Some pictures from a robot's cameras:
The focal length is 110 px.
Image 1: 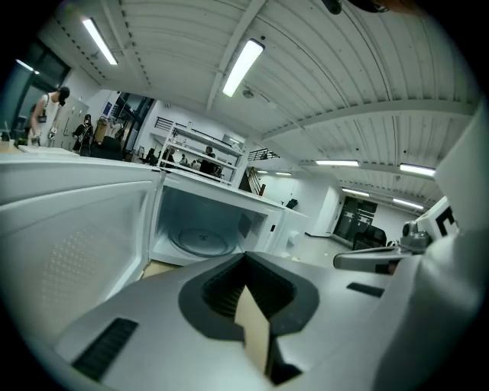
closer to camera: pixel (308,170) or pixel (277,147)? pixel (277,147)
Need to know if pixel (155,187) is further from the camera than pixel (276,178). No.
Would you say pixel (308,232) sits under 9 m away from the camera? Yes.
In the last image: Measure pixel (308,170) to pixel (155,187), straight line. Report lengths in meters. 5.42
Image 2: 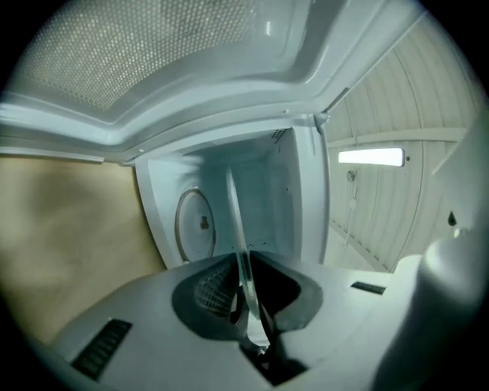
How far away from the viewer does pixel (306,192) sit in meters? 0.12
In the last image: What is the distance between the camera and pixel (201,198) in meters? 0.27
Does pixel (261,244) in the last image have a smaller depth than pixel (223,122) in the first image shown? Yes.
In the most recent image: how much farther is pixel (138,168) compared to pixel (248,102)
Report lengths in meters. 0.05
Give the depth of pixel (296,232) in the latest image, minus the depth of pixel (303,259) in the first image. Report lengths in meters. -2.00
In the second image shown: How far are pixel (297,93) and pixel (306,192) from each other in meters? 0.09
